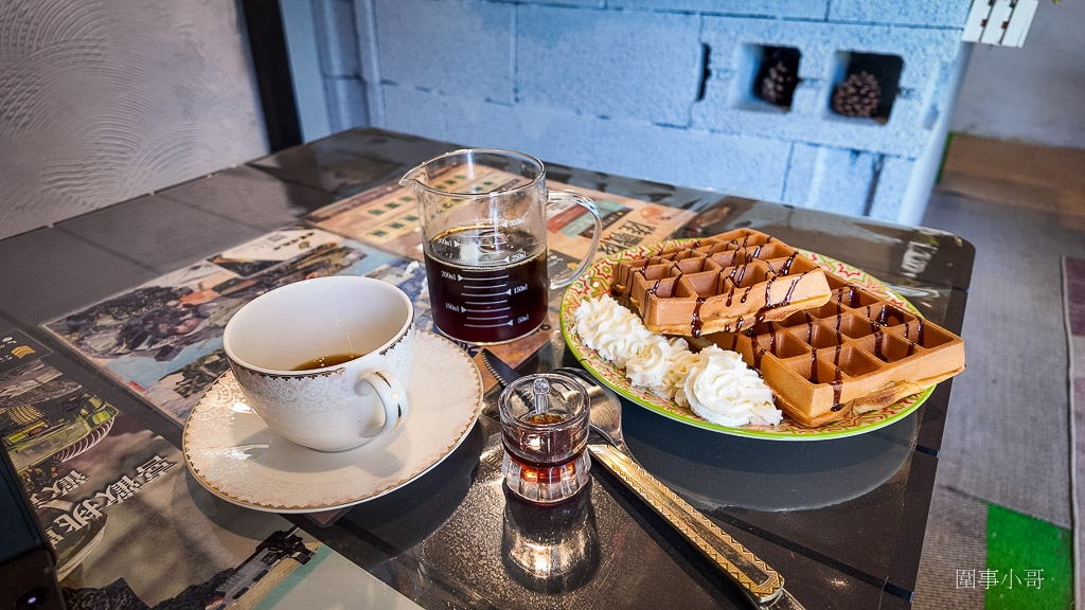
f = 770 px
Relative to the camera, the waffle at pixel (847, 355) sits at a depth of 438 mm.
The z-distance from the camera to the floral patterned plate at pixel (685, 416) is 399 mm.
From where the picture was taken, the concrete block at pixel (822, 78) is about 1216 mm away.
